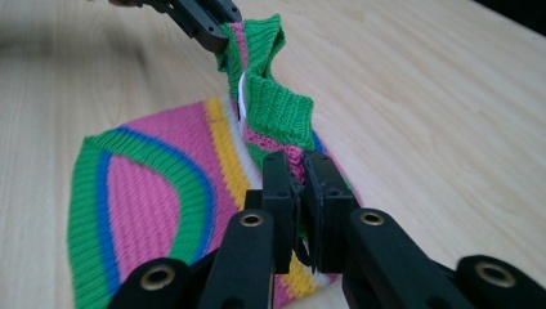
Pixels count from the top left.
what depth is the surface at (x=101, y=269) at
6.5 in.

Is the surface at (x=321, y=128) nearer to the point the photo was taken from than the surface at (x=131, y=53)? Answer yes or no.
Yes.

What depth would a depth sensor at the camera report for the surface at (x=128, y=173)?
8.0 in.

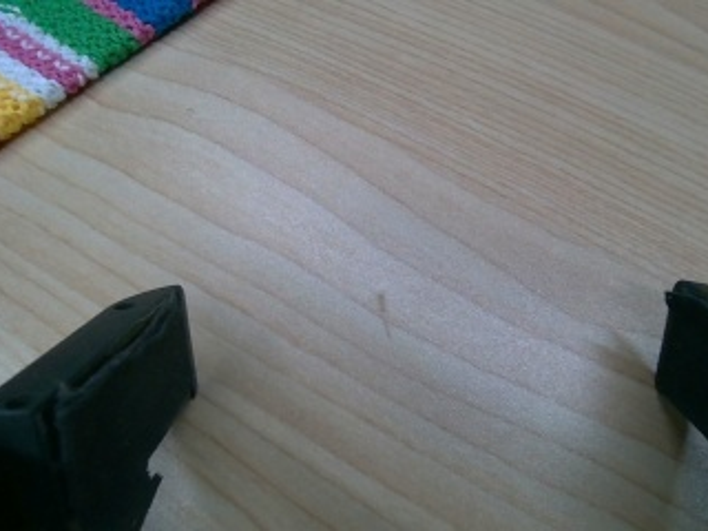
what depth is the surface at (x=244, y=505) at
3.7 in.

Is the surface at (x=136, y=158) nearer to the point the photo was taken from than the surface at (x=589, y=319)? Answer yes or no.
No.

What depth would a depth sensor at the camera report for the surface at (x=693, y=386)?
2.9 in.

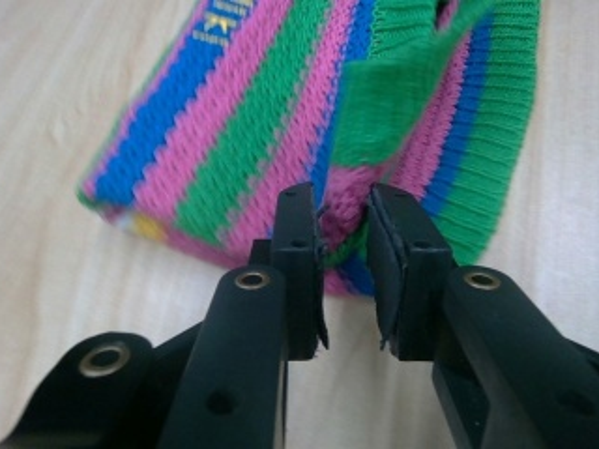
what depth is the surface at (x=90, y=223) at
6.7 in.

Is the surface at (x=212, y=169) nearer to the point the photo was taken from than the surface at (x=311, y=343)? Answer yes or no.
No.

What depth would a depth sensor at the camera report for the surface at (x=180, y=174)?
5.8 in.

